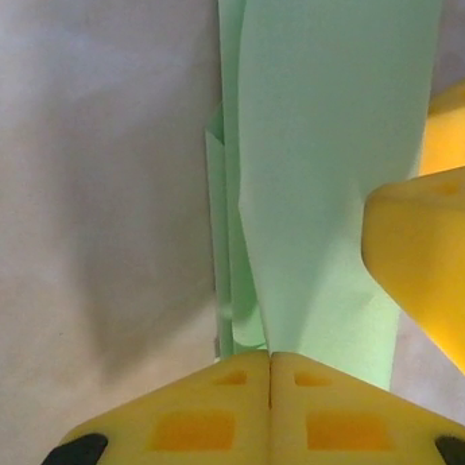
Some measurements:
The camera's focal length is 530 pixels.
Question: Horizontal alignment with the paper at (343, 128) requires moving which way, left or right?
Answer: right

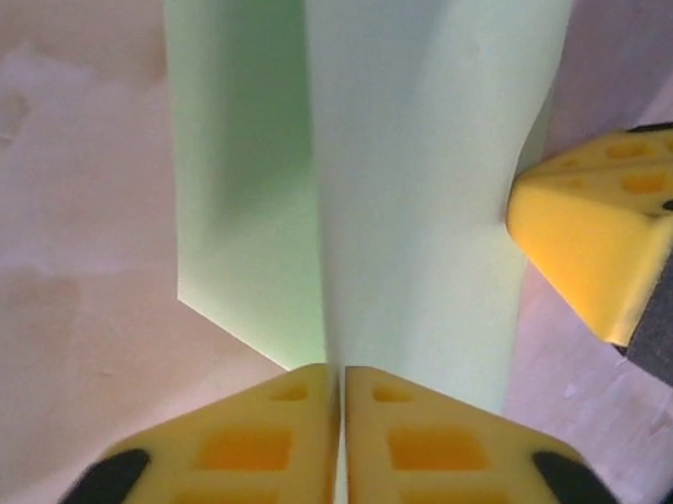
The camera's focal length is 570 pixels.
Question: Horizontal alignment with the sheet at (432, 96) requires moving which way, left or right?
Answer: right

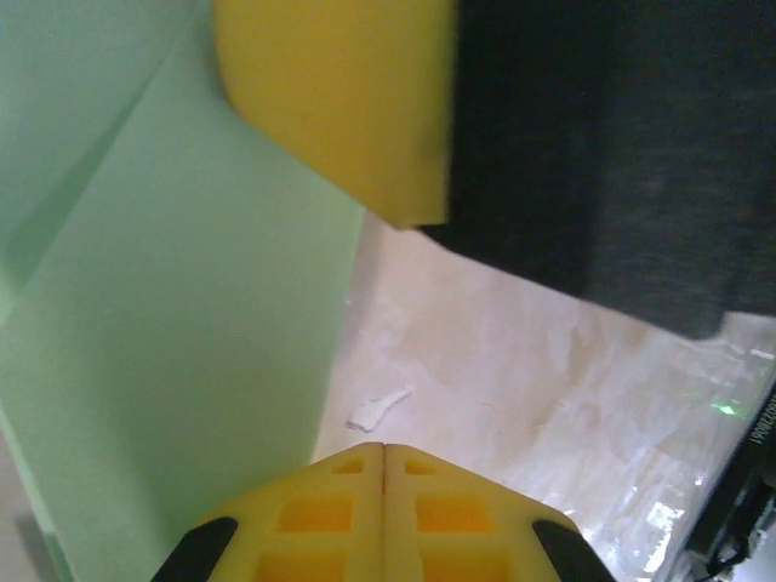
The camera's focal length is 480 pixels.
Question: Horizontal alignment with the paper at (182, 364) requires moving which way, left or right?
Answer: left

